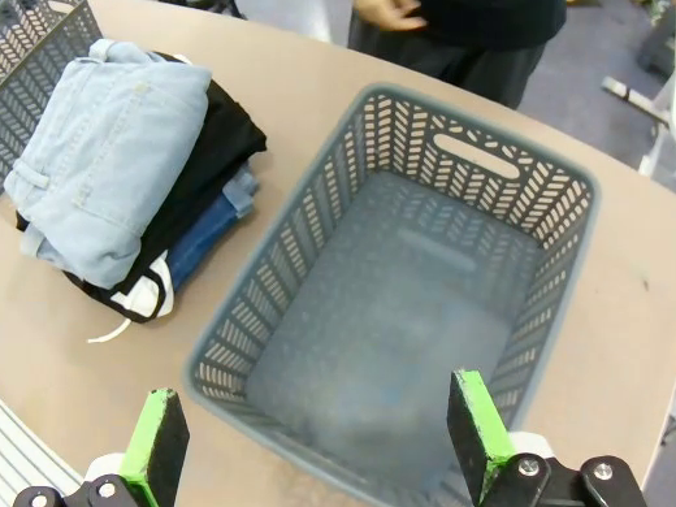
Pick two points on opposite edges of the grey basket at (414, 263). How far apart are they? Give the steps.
True size ~ 22.0 cm
Opposite edges: (275, 224), (540, 373)
Size in pixels = sqrt((540 - 275)**2 + (373 - 224)**2) = 304 px
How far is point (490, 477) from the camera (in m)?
0.100
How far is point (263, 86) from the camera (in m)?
0.560
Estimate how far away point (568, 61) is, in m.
1.701
